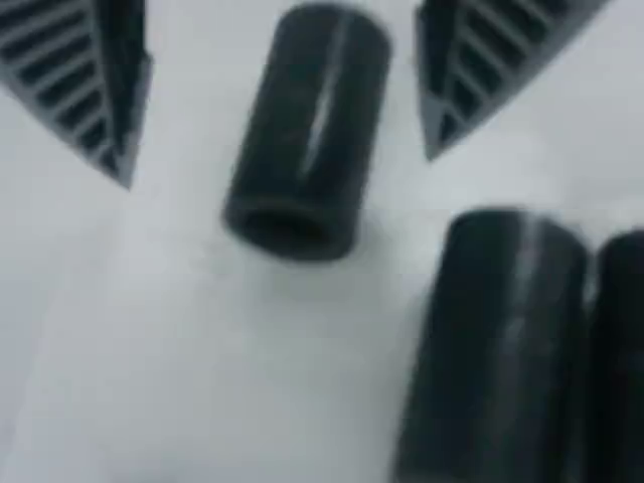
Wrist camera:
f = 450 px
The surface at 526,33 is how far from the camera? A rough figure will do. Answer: 6 cm or so.
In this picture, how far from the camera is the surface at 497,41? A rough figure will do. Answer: Looks like 7 cm.
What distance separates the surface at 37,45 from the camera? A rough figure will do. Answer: About 7 cm from the camera.
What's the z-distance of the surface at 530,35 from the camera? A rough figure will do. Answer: Somewhere near 6 cm.
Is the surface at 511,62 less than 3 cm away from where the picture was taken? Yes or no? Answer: no
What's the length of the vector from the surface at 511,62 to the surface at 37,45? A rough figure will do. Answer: About 7 cm, straight-line.
